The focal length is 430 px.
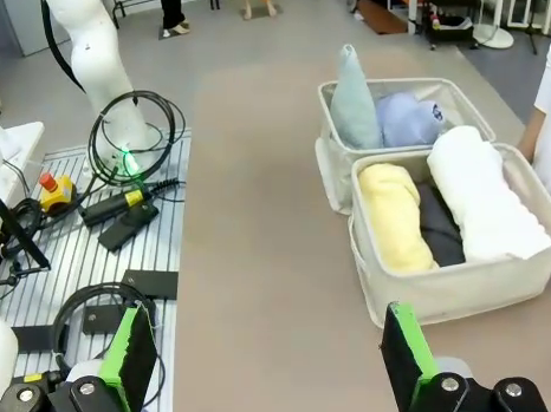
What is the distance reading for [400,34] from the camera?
3122mm

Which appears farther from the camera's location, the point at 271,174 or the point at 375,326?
the point at 271,174

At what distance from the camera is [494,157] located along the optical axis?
56.8 cm

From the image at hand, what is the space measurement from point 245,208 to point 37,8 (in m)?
4.375

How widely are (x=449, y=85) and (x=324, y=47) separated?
2.478m

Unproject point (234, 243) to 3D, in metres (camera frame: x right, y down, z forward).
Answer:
(-0.068, 0.063, 0.713)

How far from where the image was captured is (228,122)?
96.1 cm

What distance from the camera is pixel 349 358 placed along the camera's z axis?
0.552 metres

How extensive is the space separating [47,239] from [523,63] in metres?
3.241

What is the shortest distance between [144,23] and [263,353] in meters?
4.209

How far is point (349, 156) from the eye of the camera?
2.105ft

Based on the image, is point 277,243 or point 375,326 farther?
point 277,243

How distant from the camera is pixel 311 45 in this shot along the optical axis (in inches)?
123.53

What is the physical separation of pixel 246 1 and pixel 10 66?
266.6 cm

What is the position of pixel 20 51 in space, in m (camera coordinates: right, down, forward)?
(-2.888, -1.727, 4.025)

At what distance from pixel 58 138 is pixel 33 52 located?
85.51 inches

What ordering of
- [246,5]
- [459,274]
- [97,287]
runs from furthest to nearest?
[246,5] > [97,287] > [459,274]

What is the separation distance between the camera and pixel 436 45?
295.0cm

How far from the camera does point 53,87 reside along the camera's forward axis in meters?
3.259

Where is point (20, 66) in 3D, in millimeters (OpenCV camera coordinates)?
(-2667, -1436, 3760)

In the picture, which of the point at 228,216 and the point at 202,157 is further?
the point at 202,157

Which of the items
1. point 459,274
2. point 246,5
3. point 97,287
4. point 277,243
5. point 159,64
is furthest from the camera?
point 246,5

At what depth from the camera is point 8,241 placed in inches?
36.66
